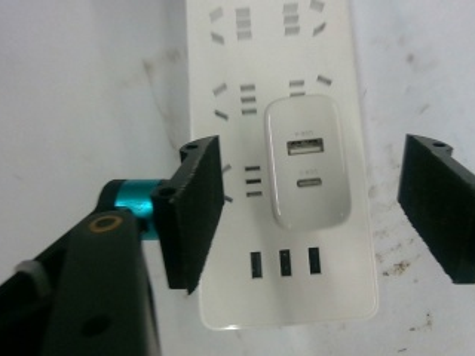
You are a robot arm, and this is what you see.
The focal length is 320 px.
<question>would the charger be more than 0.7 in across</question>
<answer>Yep.</answer>
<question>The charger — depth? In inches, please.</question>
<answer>About 6.3 in.</answer>
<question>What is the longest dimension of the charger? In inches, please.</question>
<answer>About 2.6 in.</answer>
